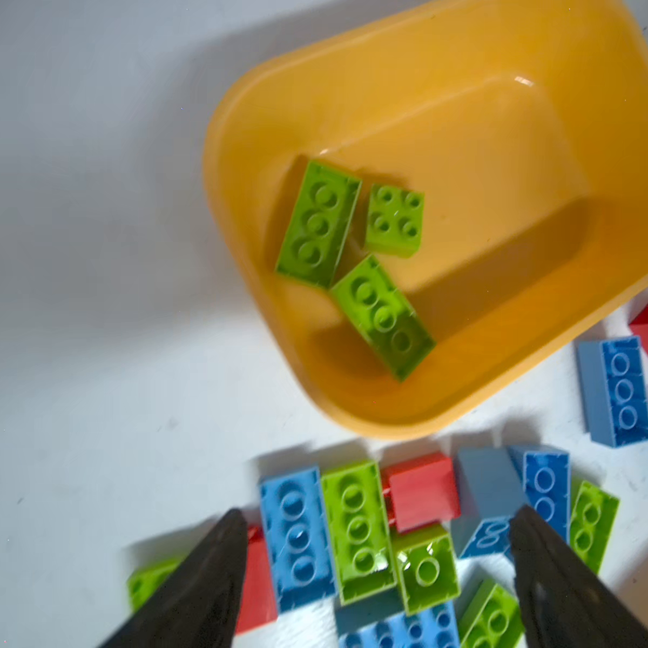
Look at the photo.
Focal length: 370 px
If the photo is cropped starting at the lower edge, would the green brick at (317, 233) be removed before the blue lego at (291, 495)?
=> No
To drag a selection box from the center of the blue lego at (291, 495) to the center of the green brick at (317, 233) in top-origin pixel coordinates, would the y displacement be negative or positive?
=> Negative
